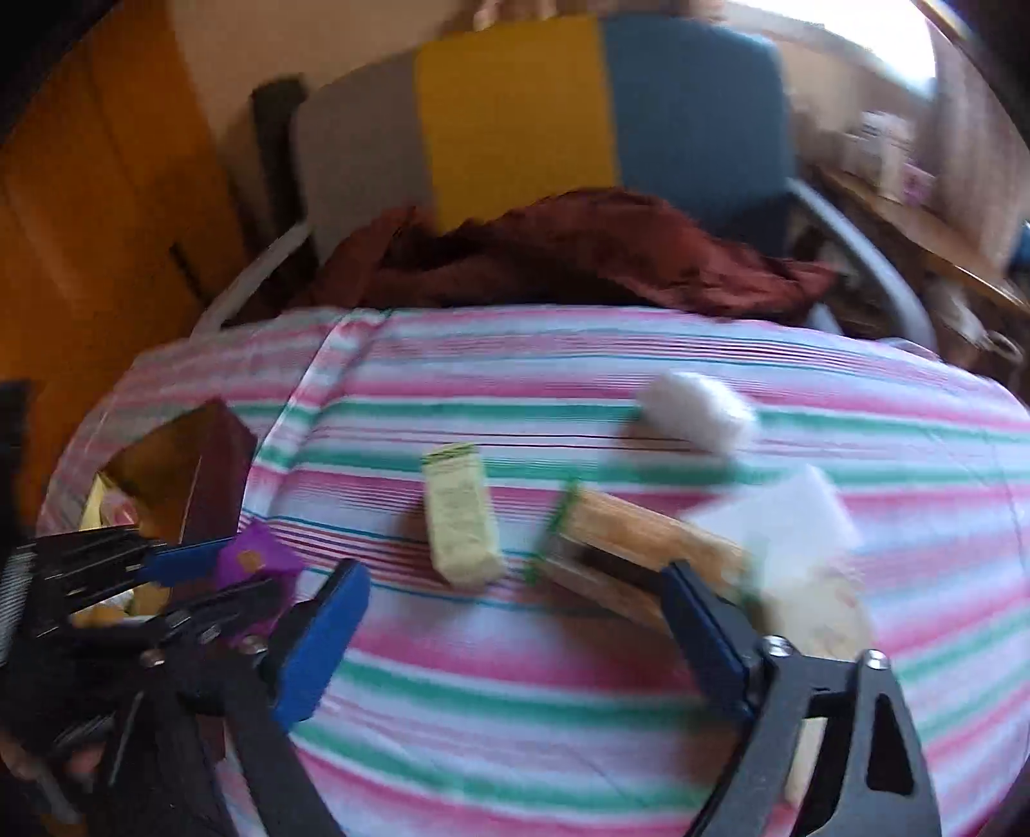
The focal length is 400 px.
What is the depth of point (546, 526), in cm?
19.8
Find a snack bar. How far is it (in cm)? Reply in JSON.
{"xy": [636, 534], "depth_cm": 17.3}
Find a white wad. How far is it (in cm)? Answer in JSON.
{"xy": [698, 405], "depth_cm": 20.6}
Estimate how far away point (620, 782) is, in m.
0.13
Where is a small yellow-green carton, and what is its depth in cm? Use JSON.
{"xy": [461, 515], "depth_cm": 19.1}
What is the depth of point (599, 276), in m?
0.35
